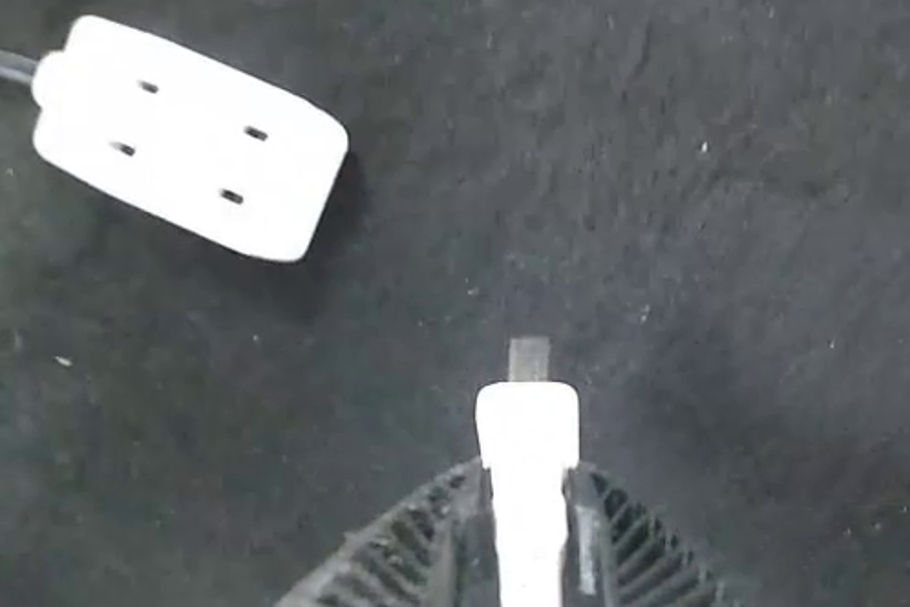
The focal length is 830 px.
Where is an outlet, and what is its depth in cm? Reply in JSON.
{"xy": [192, 136], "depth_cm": 14.5}
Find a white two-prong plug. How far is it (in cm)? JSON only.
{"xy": [525, 441], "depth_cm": 11.8}
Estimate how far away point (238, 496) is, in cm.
17.4
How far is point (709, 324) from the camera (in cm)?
16.8
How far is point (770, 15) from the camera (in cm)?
16.2
